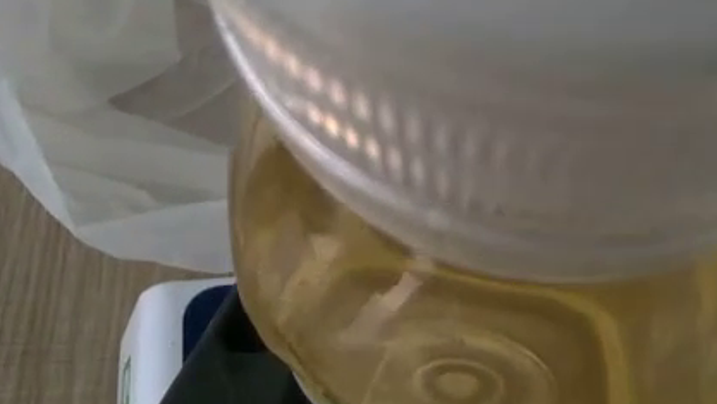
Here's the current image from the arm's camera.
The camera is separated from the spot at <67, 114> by 24.3 cm.
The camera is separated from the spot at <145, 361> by 16.5 cm.
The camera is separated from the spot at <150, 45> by 29.2 cm.
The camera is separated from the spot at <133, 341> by 17.6 cm.
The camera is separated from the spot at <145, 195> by 19.1 cm.
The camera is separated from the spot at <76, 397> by 20.3 cm.
